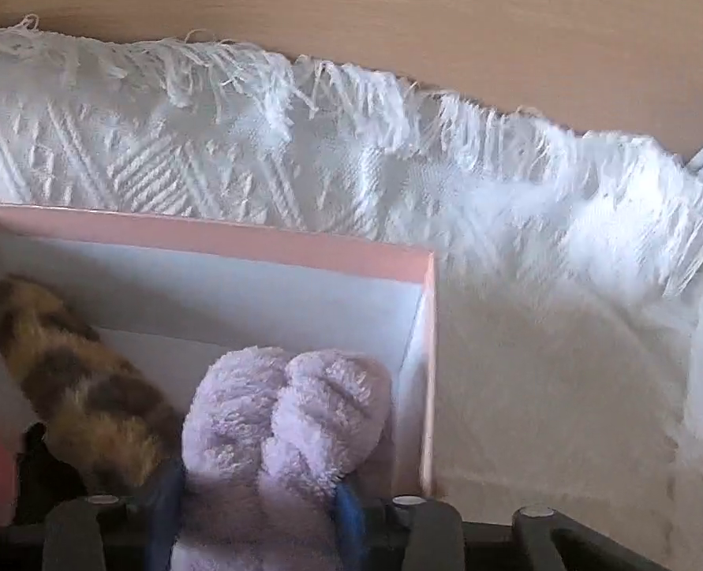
Q: distance from camera to the point at column 49, row 350 in centimeters?
A: Approximately 18.6 cm.
Q: Checking: how far is the point at column 252, row 120 from my camera right now in centimeters?
A: Approximately 27.6 cm.
Q: what depth is the point at column 321, row 281 at
Answer in centimeters.
A: Approximately 21.4 cm.
Q: the point at column 208, row 322 further from lens than the point at column 35, row 401
A: Yes.
Q: Please compute the straight-line distance between the point at column 208, row 322 and the point at column 252, row 120. Answer in centimeters.
A: Approximately 10.5 cm.
Q: So how far away from us is the point at column 668, row 355 in this picture in centimeters?
A: Approximately 25.0 cm.
Q: How far is the point at column 237, row 151 from me, looking through this camera in centimeters?
A: Approximately 27.6 cm.
